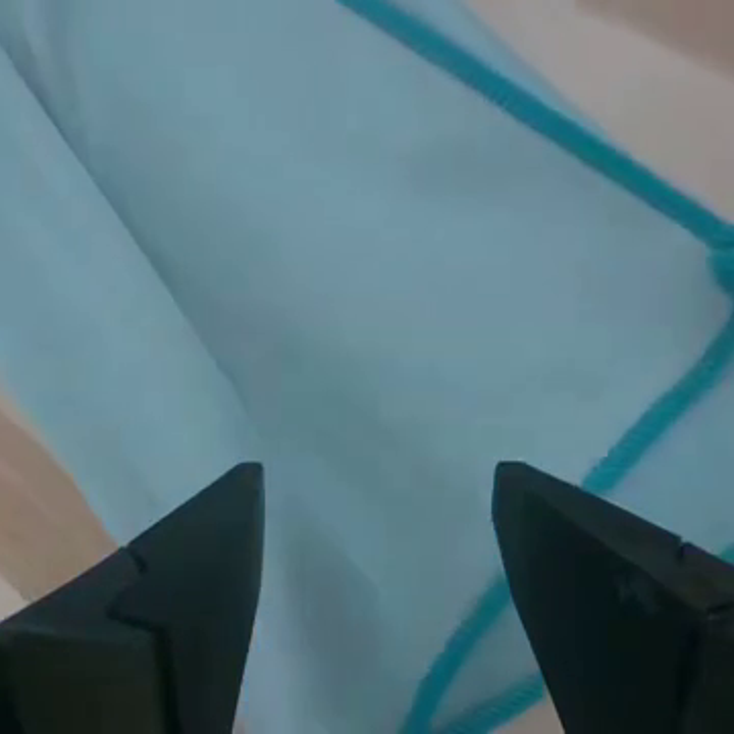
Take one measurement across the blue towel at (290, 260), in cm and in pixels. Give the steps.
Actual span ≈ 17.0 cm
Endpoints: (49, 441), (537, 75)
Apparent span = sqrt((537 - 49)^2 + (441 - 75)^2) = 610 px
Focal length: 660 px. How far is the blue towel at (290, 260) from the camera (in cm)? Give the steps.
Distance from the camera = focal length * actual span / apparent span = 660 * 17.0 / 610 = 18.4 cm
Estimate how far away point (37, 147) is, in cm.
20.6
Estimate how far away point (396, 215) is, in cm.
17.6
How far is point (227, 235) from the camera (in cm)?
18.8
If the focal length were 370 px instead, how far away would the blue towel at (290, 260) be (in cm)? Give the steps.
Distance from the camera = focal length * actual span / apparent span = 370 * 17.0 / 610 = 10.3 cm
